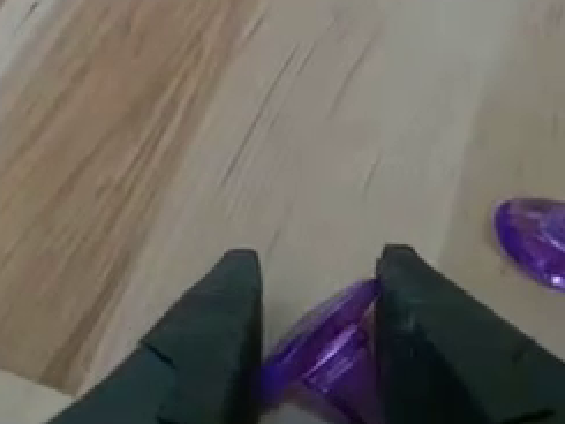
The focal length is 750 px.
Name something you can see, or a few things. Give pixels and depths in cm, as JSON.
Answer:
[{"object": "trinket", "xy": [317, 362], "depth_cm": 10.4}]

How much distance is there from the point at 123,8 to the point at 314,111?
40 millimetres

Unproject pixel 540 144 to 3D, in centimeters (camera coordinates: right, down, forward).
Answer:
(4.3, -1.2, 12.7)

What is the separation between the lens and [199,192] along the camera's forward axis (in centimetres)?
11.9

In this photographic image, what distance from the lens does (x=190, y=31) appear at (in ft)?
0.432

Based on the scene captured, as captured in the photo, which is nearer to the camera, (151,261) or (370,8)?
(151,261)

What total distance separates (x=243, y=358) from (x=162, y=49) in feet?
0.222

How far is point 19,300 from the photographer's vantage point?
0.357 feet

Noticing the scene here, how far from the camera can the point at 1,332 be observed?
107mm

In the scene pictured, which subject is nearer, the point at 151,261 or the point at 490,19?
the point at 151,261

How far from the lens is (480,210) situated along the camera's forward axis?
0.121 meters

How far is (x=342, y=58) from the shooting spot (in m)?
0.132

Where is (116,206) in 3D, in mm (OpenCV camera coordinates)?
(-26, -1, 117)

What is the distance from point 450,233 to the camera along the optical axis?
0.119 metres

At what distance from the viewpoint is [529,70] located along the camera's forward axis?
133 millimetres

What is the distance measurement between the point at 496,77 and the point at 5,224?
0.087m

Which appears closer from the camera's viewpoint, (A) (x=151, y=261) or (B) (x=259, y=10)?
(A) (x=151, y=261)
